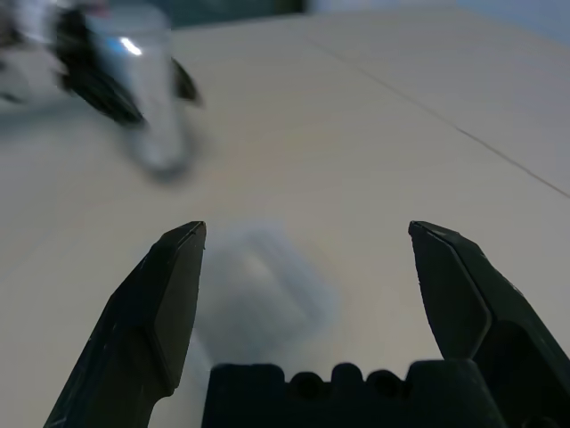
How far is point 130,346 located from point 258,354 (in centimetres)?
20.2

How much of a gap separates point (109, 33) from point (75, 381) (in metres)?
0.304

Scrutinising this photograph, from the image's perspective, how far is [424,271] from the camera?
111 mm

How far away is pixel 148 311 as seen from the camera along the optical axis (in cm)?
8.0

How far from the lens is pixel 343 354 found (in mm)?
268

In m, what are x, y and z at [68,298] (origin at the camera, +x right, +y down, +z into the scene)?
(-0.179, 0.071, 0.294)

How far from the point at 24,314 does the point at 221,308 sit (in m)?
0.159

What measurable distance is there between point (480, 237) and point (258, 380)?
0.375 m

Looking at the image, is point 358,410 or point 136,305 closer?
point 358,410

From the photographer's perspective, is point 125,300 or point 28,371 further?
point 28,371

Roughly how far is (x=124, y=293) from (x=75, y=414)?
0.030 metres

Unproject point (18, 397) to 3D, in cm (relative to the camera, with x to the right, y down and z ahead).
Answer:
(-17.8, 12.5, 23.7)

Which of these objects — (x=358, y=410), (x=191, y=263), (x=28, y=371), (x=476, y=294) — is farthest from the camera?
(x=28, y=371)

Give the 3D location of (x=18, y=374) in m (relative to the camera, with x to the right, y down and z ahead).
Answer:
(-0.186, 0.114, 0.247)

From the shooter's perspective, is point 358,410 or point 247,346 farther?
point 247,346

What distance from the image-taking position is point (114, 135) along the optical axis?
1.566ft

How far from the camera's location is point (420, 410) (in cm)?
5.4

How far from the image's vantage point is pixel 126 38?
0.946 ft

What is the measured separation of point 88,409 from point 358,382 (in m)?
0.048

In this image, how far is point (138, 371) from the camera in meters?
0.079

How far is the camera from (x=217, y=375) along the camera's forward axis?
0.062m

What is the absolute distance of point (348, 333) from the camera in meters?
0.280

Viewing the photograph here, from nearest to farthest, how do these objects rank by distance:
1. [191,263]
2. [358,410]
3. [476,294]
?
[358,410], [476,294], [191,263]
